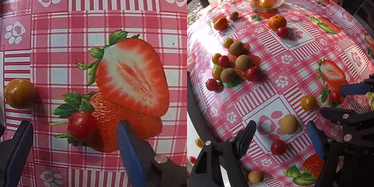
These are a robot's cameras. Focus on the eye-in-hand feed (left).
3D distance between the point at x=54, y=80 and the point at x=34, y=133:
4.6 cm.
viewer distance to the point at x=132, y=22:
11.6 cm.
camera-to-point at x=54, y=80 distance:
12.7 cm.
